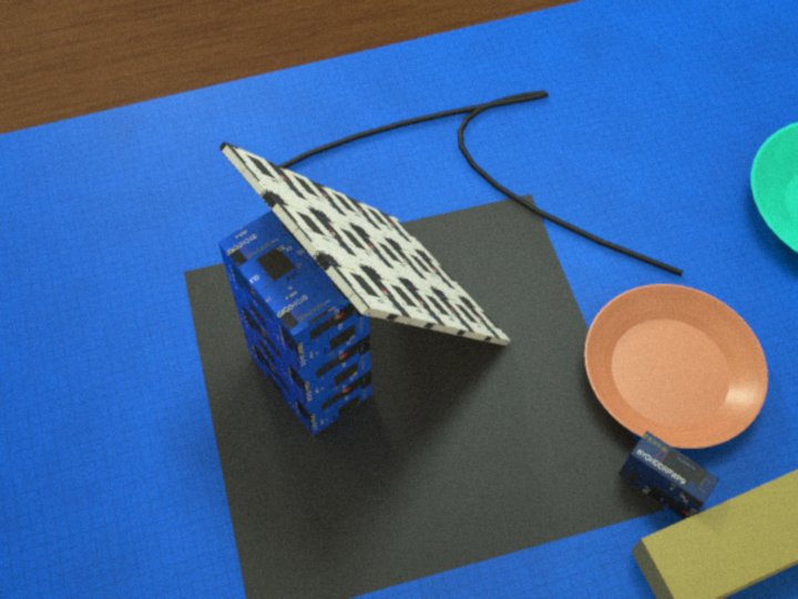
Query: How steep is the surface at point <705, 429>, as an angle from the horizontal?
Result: roughly 34°
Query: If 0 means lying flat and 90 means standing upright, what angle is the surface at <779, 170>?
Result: roughly 30°
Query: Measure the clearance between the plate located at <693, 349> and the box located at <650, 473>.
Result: roughly 0.2 inches
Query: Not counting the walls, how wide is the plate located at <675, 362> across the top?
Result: roughly 5.2 inches
